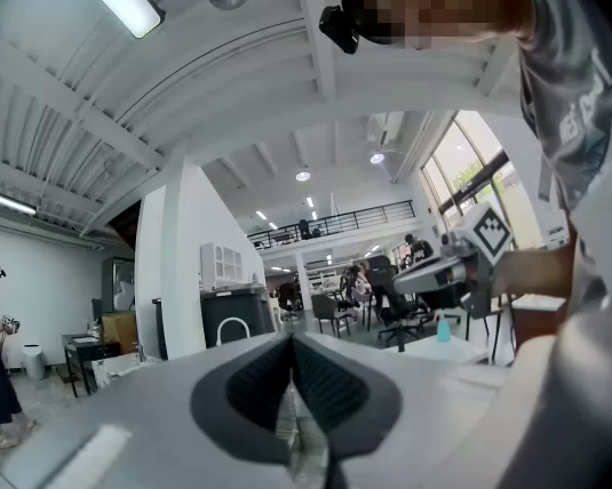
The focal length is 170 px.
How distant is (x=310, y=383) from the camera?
0.09 metres

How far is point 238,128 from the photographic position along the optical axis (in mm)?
1327

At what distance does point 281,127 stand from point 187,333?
1948 millimetres

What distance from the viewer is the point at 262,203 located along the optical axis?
607.9cm

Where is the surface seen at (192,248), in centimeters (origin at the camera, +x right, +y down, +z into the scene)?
(-99.3, 3.3, 132.2)

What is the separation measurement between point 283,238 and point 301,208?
1398 millimetres

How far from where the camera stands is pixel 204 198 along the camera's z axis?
2.99 meters

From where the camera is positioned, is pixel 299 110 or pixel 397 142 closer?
pixel 299 110

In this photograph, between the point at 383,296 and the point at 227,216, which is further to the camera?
the point at 227,216

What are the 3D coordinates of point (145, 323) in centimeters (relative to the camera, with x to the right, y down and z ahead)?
(-184.3, 93.7, 139.5)

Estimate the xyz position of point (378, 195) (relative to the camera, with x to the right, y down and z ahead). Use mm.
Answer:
(2891, -1934, 6578)

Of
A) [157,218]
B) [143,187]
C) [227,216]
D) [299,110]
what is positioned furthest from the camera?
[227,216]

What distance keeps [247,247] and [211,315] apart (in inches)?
129.56

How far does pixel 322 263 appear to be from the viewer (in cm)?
662.8

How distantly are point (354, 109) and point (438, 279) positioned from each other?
68.37 inches

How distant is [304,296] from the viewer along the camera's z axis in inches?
232.72

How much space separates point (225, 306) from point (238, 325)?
0.632 ft

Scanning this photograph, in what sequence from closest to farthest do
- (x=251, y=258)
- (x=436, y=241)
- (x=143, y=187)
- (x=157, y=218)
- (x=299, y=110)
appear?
(x=299, y=110) < (x=143, y=187) < (x=157, y=218) < (x=251, y=258) < (x=436, y=241)

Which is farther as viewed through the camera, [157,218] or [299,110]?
[157,218]

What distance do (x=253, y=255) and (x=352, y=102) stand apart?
168.27 inches

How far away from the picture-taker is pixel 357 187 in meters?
6.71

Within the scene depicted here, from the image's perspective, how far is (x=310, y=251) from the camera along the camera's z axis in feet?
21.49

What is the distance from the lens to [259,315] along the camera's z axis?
4.474 feet
